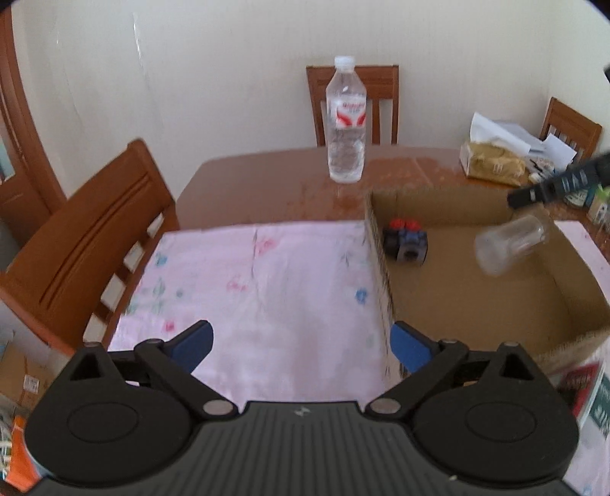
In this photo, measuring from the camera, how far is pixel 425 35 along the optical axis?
0.842 m

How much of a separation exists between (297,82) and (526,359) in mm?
1235

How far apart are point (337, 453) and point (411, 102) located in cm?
134.6

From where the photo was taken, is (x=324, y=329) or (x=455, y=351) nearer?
(x=455, y=351)

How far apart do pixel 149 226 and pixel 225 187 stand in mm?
167

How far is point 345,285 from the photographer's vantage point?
0.316 meters

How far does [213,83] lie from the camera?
3.349 ft

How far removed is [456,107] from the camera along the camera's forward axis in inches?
41.62

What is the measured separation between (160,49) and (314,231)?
3.905 ft

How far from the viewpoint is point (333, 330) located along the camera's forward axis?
0.275 m

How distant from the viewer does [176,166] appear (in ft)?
4.265

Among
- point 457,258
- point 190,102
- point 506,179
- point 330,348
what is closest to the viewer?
point 330,348

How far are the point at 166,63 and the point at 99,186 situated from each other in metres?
0.952

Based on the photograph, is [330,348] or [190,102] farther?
[190,102]

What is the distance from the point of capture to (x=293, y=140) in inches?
47.96

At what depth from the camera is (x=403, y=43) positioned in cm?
88.4

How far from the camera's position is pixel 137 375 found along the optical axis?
83 millimetres

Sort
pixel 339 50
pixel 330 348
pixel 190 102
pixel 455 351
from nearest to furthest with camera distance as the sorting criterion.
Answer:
1. pixel 455 351
2. pixel 330 348
3. pixel 339 50
4. pixel 190 102

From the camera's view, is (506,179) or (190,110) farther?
(190,110)

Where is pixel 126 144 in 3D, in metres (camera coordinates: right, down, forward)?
(-0.920, -0.583, 1.195)

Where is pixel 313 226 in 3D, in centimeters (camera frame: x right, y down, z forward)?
(1.6, -4.1, 39.1)

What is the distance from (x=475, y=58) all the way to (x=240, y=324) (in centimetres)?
141.9

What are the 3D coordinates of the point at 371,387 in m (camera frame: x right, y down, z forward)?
(0.062, 0.116, 0.228)
